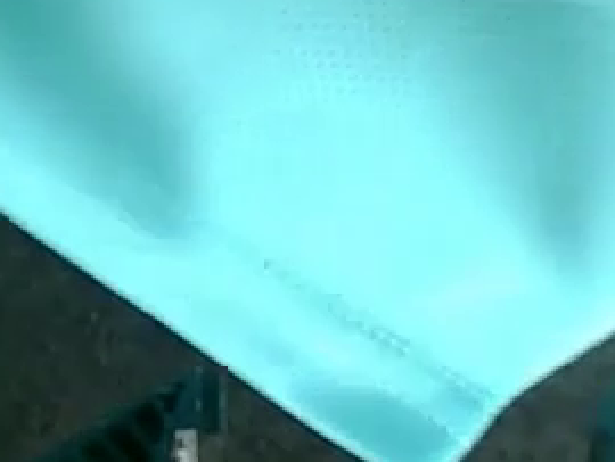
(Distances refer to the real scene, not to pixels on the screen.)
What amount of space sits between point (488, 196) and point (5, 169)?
0.066 meters

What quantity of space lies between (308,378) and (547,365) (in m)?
0.035

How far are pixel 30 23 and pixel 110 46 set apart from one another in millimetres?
10

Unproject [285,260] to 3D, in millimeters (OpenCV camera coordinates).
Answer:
(-3, 4, 146)

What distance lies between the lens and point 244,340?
0.500 feet

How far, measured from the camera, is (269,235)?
145 mm

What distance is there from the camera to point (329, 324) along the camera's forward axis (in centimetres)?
15.1

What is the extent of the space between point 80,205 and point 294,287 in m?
0.033

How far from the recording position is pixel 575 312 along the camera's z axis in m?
0.145

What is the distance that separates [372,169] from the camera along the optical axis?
0.451ft

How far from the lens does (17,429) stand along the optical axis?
0.167m

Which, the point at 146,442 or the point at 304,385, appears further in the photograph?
the point at 304,385

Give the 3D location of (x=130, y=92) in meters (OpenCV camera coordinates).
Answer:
(-0.023, -0.018, 0.135)

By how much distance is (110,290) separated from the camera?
0.150 metres

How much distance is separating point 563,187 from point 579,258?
0.012 m

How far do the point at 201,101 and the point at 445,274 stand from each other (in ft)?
0.138

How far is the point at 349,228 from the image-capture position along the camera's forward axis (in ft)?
0.470

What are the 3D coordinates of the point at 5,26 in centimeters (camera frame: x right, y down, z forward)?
(-3.8, -2.6, 13.0)

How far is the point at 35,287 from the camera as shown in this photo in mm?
151
